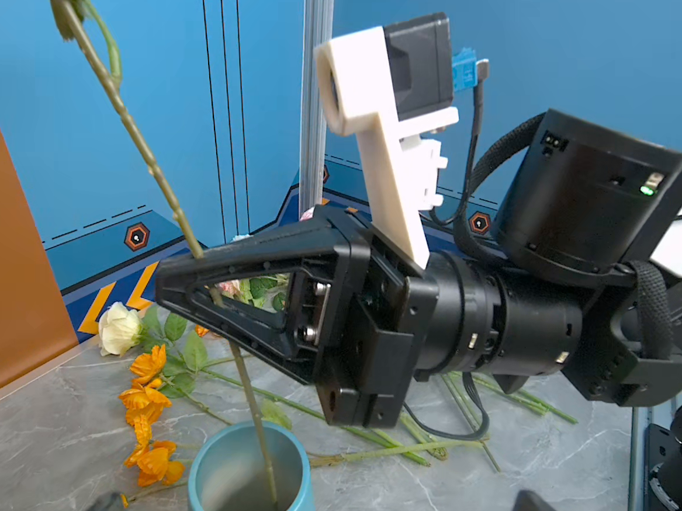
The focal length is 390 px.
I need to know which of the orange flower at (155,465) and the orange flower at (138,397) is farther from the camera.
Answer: the orange flower at (138,397)
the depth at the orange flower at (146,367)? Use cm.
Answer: 52.6 cm
